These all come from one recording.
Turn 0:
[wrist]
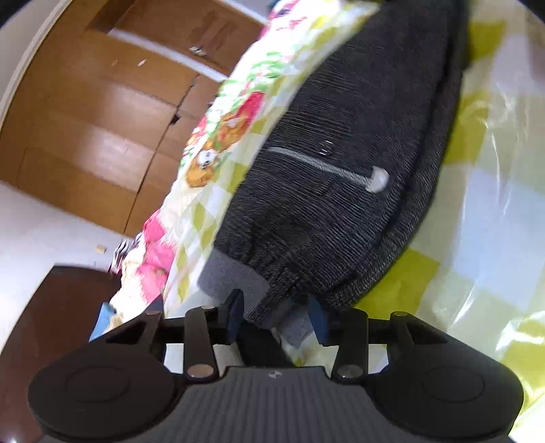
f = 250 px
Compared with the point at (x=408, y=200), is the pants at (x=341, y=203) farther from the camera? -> yes
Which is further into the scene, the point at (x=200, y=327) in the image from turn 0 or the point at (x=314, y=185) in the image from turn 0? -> the point at (x=314, y=185) in the image from turn 0
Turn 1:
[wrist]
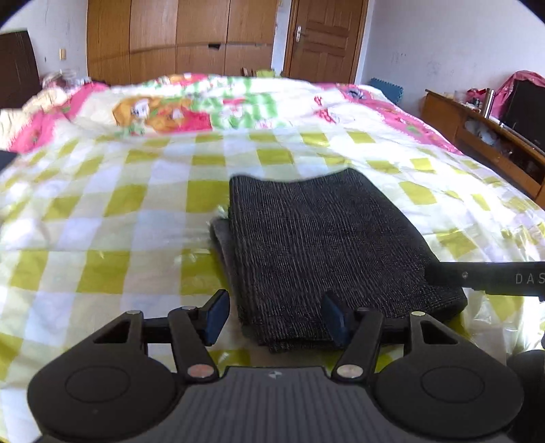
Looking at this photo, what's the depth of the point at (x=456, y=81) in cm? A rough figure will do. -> about 130 cm
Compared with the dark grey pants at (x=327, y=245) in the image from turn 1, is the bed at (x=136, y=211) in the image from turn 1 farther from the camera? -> yes
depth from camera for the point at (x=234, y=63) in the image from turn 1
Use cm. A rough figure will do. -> about 174 cm
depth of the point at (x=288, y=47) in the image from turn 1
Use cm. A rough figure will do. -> about 212 cm
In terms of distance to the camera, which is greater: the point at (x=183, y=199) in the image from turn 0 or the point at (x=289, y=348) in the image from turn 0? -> the point at (x=183, y=199) in the image from turn 0
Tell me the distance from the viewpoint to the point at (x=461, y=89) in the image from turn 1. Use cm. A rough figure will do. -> about 129 cm
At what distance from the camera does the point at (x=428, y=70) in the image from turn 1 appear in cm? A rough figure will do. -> about 154 cm
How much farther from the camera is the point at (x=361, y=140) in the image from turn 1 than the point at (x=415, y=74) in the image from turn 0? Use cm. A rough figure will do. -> 36 cm
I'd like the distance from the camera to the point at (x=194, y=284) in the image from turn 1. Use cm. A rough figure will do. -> about 21 cm
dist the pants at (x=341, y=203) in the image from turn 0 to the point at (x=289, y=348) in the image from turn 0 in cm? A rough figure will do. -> about 11 cm
